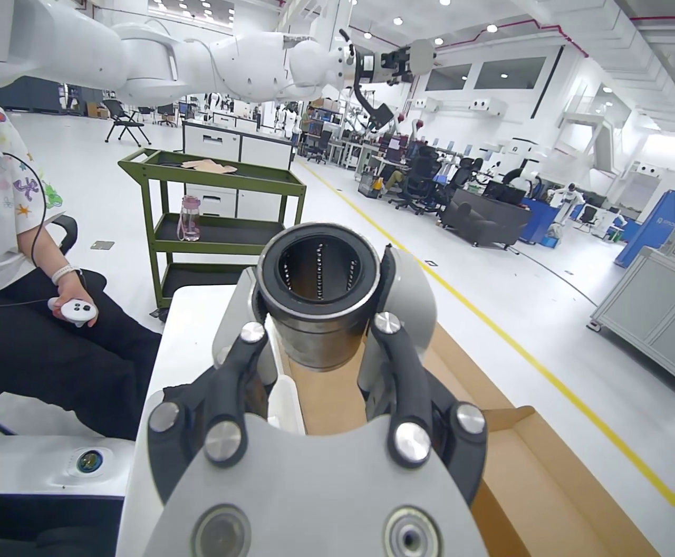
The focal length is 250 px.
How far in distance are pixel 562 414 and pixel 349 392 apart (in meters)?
1.46

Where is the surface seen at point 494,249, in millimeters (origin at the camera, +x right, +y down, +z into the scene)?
(2165, -261, 3277)

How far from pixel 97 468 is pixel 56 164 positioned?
3.65 m

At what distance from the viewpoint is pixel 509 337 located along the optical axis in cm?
168.2

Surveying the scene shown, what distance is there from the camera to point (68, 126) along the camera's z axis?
3.94 meters

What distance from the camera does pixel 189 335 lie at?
1.758 ft

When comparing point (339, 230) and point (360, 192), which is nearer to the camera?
point (339, 230)

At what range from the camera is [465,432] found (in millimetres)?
63

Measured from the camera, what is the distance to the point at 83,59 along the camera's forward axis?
29.9 cm

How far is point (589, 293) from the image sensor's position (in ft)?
8.80

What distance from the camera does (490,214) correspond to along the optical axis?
3060mm

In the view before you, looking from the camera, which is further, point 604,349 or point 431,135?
point 431,135

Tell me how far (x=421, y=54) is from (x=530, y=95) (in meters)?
6.08

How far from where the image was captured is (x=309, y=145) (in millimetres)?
5655

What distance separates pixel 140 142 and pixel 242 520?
5115 millimetres

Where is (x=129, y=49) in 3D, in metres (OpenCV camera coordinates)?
(-0.320, -0.351, 0.367)

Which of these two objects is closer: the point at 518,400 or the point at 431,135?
the point at 518,400
